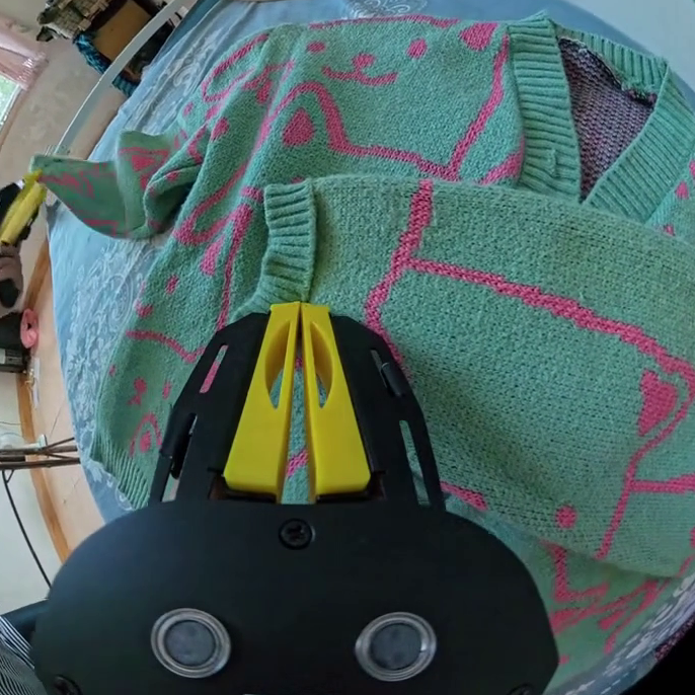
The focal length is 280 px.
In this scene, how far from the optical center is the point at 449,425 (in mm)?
200

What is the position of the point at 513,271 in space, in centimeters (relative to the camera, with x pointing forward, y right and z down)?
(18.0, 11.9, -5.0)

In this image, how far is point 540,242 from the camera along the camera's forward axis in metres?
0.168

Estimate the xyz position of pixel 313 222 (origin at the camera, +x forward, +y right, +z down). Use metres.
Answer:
(0.222, -0.027, -0.105)

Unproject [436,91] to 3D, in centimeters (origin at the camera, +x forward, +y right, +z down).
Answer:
(21.1, 10.5, -25.4)

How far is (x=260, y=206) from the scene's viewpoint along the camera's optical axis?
25.1 centimetres

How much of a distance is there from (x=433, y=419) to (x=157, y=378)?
1.142ft

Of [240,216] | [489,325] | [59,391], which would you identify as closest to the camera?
[489,325]

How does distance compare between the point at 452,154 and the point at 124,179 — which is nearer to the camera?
the point at 452,154

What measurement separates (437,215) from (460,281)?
0.168ft

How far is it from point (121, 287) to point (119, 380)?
0.188 metres

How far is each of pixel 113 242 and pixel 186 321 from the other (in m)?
0.354

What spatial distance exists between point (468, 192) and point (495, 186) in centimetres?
2.3

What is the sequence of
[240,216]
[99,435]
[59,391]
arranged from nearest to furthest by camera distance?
1. [240,216]
2. [99,435]
3. [59,391]

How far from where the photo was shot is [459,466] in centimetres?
19.1

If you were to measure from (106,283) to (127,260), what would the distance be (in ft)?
0.288

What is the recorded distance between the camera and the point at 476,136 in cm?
19.9

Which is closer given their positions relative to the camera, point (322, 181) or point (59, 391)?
point (322, 181)

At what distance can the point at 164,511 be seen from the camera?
0.046 metres

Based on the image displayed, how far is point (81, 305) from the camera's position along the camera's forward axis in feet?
1.524

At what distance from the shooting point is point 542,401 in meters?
0.175

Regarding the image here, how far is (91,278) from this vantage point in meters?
0.452
